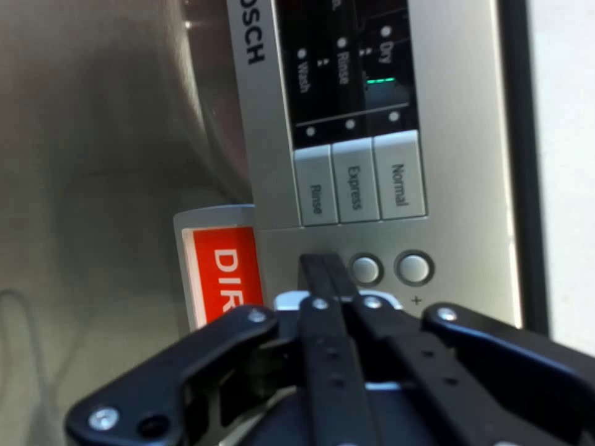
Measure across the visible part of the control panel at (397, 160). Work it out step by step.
Real size ≈ 9.6 cm
Opposite edges: (249, 173), (508, 152)
Size in the image = √((508 - 249)² + (173 - 152)²) = 260 px
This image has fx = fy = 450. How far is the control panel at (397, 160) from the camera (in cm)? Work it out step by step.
Depth = focal length · real size / size in the image = 450 · 9.6 / 260 = 16.6 cm
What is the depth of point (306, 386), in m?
0.088
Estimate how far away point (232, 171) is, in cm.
21.9
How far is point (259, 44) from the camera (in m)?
0.183
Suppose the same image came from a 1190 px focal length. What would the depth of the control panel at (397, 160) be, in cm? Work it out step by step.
Depth = focal length · real size / size in the image = 1190 · 9.6 / 260 = 43.9 cm
